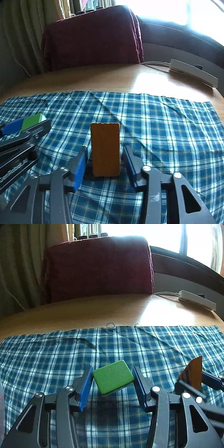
the orange block at pixel (105, 150) z distance from camera: 10.1 centimetres.
pixel (74, 150) depth: 12.8 centimetres.
pixel (119, 53) depth value: 33.7 centimetres.
